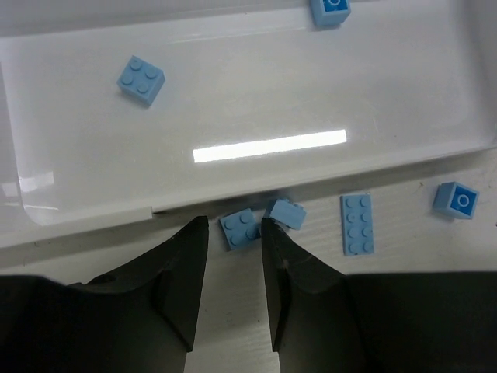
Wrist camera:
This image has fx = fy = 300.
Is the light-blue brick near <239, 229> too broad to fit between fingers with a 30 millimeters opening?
No
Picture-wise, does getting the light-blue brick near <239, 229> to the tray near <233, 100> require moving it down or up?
Up
